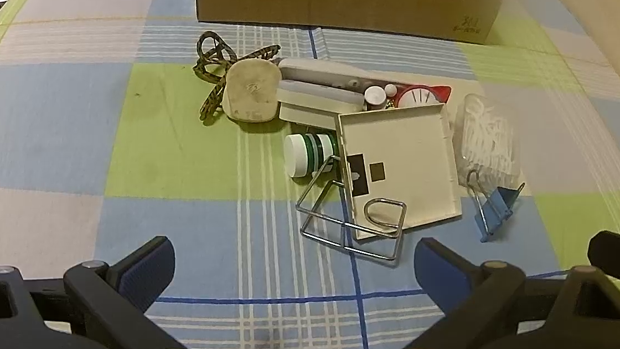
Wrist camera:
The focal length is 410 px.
Were the patterned hair clip and the green-banded little jar swapped, would the camera then see the patterned hair clip to the left or right of the green-banded little jar?
Answer:
right
Moving the center of a region of interest from the patterned hair clip over to the green-banded little jar, is the horizontal move to the right or left?
Answer:
right
Working up from the photo's lower edge, would the green-banded little jar be met later than the patterned hair clip?
Answer:
no
If the photo is rotated 90 degrees clockwise, which ends up farther left: the pale rounded block near <251, 91> or the green-banded little jar?
Answer:
the green-banded little jar
